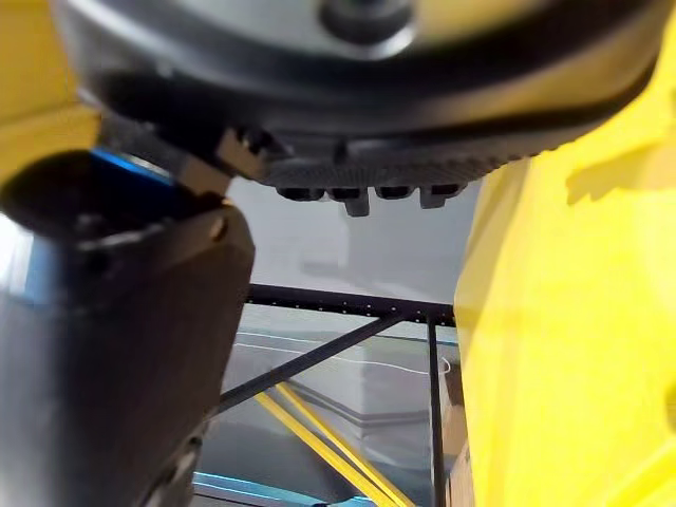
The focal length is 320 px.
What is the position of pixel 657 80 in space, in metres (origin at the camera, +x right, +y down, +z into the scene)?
(0.174, -0.103, 0.169)

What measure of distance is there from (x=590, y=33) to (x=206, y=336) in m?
0.078

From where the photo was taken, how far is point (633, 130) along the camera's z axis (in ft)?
0.617

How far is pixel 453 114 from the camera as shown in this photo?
5.0 cm

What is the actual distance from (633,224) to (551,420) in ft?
0.520

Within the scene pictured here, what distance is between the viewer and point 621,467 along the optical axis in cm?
16.8

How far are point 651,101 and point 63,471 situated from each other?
0.280 meters

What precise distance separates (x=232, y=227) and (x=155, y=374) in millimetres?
28

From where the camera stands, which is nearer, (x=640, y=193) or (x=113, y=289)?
(x=113, y=289)

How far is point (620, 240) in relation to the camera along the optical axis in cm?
19.1

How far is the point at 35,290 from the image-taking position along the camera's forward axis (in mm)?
37

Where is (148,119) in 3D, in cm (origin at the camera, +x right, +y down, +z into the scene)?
(-3.2, -2.3, 5.1)

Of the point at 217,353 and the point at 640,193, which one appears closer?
the point at 217,353

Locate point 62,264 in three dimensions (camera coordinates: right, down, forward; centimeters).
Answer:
(-3.4, 0.0, 3.8)

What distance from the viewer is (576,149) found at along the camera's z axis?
0.842 feet

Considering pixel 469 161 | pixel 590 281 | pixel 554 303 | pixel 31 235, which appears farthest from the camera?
pixel 554 303

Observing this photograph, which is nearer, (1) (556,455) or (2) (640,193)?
(2) (640,193)

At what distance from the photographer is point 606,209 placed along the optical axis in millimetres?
208

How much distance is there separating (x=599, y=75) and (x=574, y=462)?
10.13 inches

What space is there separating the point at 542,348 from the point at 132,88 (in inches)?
12.65

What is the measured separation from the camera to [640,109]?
7.22 inches

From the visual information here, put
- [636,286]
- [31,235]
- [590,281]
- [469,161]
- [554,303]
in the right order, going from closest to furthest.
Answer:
[31,235] < [469,161] < [636,286] < [590,281] < [554,303]

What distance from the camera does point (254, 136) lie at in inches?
2.19
